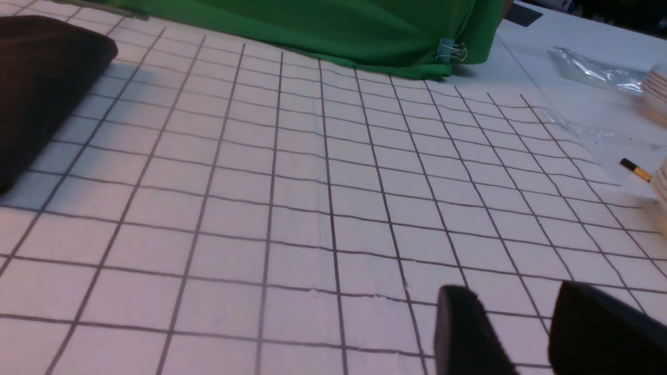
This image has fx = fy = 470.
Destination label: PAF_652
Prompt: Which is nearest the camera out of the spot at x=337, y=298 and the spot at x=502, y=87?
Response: spot at x=337, y=298

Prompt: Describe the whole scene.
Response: A white surface marked with a grid of dark lines fills most of the view, with green fabric along the top and a dark object at the left edge. Some clear plastic-looking items, a small orange and black stick-like object and partly visible ribbed pale objects are on the right. Two dark, blurry gripper fingers show at the bottom right.

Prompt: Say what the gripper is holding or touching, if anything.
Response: The gripper doesn't appear to be holding anything.

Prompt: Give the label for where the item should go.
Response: PAF_652

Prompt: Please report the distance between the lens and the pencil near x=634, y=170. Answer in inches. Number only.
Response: 21

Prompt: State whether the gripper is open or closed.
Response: Open, with a gap between the fingers

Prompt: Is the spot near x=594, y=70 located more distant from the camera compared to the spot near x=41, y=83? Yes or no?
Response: yes

